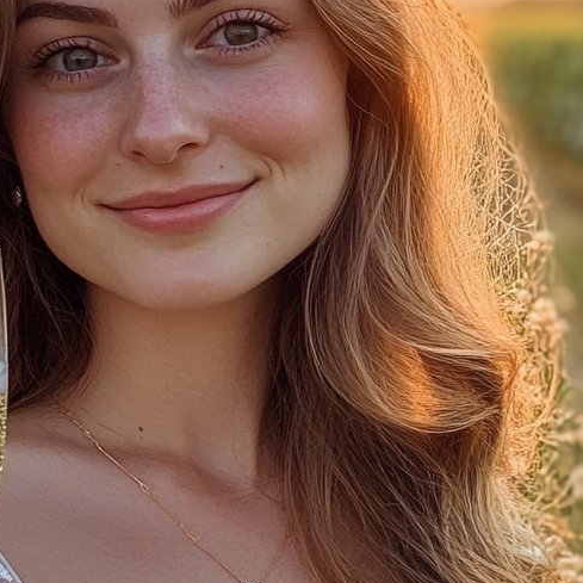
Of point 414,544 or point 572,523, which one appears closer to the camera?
point 414,544

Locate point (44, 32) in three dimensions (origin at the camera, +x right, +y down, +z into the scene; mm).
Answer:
(-398, -418, 2083)

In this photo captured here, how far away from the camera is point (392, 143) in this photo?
8.25 ft

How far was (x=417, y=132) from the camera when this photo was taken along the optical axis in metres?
2.49

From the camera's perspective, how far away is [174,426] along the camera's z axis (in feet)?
7.92

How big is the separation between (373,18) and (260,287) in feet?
1.87

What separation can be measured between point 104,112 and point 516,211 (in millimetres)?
1340

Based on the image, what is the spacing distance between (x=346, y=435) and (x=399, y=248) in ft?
1.21

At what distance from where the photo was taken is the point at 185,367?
2.39 m

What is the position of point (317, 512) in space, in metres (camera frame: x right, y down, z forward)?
(0.05, 0.39, 2.40)

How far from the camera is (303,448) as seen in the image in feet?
8.13

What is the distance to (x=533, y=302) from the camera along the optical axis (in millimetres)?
3149

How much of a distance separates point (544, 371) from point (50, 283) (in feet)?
3.98

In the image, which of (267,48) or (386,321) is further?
(386,321)

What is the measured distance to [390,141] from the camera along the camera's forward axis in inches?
99.0

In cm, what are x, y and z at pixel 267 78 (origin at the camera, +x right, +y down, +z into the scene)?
(-4, -34, 210)

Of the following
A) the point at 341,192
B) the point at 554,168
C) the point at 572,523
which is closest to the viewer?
the point at 341,192

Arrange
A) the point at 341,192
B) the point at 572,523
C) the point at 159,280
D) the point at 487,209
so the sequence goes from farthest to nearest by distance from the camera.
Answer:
the point at 572,523
the point at 487,209
the point at 341,192
the point at 159,280

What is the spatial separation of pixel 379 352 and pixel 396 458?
0.65ft

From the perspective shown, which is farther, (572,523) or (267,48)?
(572,523)

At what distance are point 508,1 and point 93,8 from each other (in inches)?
1801

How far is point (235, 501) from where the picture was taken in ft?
7.86

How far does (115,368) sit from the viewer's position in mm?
2413
